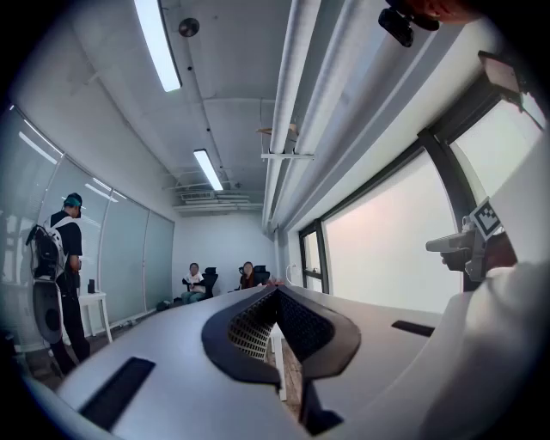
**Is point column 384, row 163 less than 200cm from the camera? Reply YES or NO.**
YES

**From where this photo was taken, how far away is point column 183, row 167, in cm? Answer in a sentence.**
Point column 183, row 167 sits 264cm from the camera.

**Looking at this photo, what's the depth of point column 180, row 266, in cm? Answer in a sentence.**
From the viewpoint of this photo, point column 180, row 266 is 312cm away.

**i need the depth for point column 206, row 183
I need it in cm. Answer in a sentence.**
The scene depth at point column 206, row 183 is 286cm.

